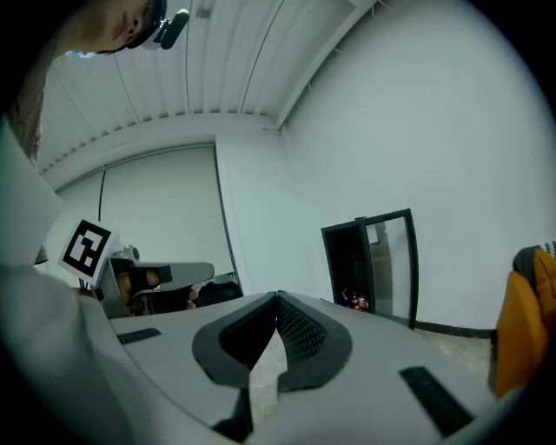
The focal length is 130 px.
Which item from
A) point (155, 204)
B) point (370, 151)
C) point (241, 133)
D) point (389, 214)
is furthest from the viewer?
point (241, 133)

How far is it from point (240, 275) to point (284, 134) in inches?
80.99

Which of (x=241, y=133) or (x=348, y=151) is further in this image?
(x=241, y=133)

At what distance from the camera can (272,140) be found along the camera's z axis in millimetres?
1782

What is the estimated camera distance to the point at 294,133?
63.79 inches

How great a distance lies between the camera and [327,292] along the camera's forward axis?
1512 mm

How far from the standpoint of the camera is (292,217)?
165.9 cm

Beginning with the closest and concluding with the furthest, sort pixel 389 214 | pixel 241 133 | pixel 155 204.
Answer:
pixel 389 214 → pixel 155 204 → pixel 241 133

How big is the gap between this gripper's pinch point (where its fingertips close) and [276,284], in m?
1.49

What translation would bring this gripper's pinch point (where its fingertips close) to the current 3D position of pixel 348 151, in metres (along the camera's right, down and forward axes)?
(0.660, -0.718, 0.920)

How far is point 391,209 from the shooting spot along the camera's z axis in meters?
0.80

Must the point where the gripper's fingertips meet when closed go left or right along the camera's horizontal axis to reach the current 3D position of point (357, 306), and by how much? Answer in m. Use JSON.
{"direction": "right", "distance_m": 0.705}

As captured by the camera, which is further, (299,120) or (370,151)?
(299,120)

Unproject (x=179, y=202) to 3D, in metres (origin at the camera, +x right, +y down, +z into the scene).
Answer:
(-1.158, -0.250, 1.326)

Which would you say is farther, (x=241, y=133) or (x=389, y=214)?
(x=241, y=133)

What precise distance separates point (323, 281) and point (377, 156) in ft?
4.85

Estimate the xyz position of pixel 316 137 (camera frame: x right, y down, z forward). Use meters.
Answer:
(0.450, -0.997, 1.318)

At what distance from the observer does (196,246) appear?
1326 millimetres

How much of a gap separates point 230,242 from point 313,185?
1.16m

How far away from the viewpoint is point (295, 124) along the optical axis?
1565 mm

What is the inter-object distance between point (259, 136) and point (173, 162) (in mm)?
1253

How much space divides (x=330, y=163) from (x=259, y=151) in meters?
0.98

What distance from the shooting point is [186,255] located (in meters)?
1.26

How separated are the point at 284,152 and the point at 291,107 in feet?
2.16

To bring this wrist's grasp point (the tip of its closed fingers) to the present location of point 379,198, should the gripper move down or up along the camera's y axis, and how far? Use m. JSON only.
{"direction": "up", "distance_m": 0.256}

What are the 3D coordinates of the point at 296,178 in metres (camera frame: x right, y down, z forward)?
(0.265, -0.634, 1.755)

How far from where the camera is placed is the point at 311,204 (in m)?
1.60
